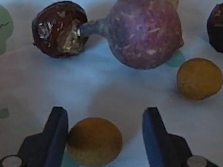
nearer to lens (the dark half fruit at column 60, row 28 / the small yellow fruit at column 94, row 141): the small yellow fruit
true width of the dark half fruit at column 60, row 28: 1.1 inches
